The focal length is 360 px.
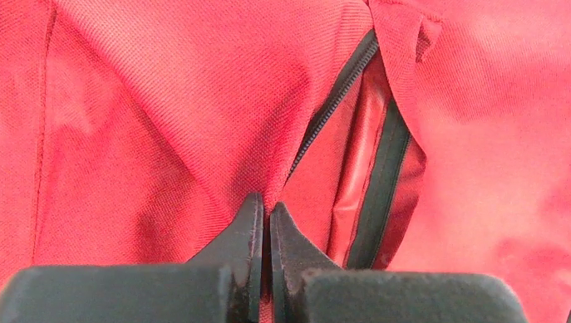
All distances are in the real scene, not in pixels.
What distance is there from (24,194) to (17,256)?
1.16 inches

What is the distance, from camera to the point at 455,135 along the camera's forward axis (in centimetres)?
22.4

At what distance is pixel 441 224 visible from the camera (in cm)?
23.5

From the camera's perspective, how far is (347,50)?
0.553ft

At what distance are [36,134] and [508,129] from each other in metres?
0.263

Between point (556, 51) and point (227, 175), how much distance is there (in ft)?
0.684

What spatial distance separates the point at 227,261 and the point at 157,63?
0.095m

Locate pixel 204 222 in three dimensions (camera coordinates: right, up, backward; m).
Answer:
(-0.038, -0.029, -0.168)

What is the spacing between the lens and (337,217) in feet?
0.727

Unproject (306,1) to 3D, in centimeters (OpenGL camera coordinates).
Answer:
(0.9, 7.2, -16.0)

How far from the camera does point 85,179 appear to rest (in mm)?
164

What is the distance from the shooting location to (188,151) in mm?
147

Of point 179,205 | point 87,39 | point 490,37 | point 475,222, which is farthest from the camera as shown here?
point 475,222

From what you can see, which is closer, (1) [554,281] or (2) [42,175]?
(2) [42,175]

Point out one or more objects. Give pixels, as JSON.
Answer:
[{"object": "open zipper", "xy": [331, 112]}]

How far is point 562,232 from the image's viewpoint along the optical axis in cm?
25.5

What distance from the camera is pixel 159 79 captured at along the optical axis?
14.1 centimetres

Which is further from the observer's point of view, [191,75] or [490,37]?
[490,37]
